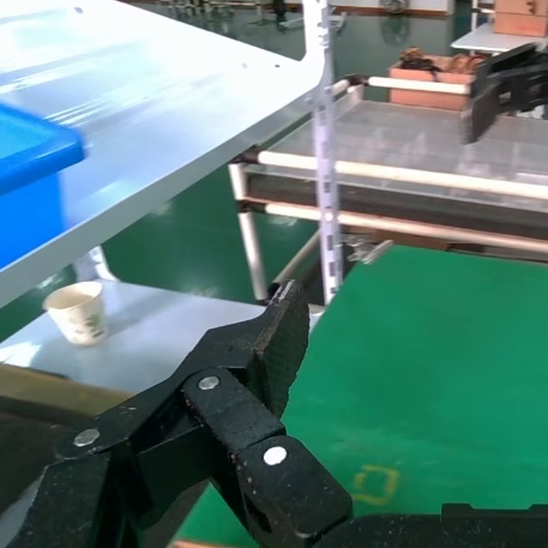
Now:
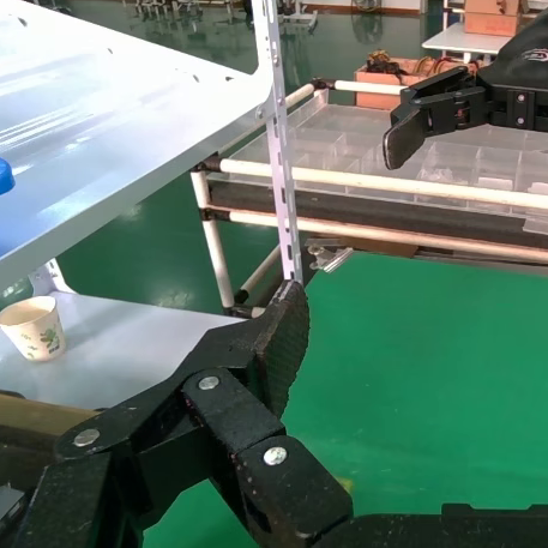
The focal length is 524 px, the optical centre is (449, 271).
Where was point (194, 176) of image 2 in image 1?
[233, 168]
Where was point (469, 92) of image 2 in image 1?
[545, 67]
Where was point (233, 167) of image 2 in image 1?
[271, 159]
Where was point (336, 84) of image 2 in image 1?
[370, 80]
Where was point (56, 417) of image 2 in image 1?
[102, 400]
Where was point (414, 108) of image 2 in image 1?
[492, 81]
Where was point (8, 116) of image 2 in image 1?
[67, 98]
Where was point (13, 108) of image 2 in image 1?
[72, 90]
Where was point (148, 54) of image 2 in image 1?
[198, 41]
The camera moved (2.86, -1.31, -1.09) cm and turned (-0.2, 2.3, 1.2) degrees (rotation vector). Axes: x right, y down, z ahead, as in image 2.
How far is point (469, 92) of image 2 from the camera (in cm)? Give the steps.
Match in image 1: (545, 67)
Lens distortion: small
Corrected for the turn = (545, 67) rotated by (0.2, -2.3, -1.2) degrees = (519, 64)
Parallax in x = 519 - 469 = 50 px
Pixels from centre = 519 - 449 = 70 px
Depth = (focal length · move right - pixels from centre · move ahead) / parallax = (524 · 2.86 - 70 · (-1.09)) / 50 = (1498.64 - (-76.3)) / 50 = 1574.94 / 50 = 31.5 cm
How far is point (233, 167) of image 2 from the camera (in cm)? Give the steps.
Match in image 1: (271, 159)
Lens distortion: small
Corrected for the turn = (271, 159) rotated by (0.2, -2.3, -1.2) degrees = (245, 159)
Parallax in x = 245 - 233 = 12 px
Pixels from centre = 245 - 449 = -204 px
Depth = (focal length · move right - pixels from centre · move ahead) / parallax = (524 · 2.86 - (-204) · (-1.09)) / 12 = (1498.64 - 222.36) / 12 = 1276.28 / 12 = 106.4 cm
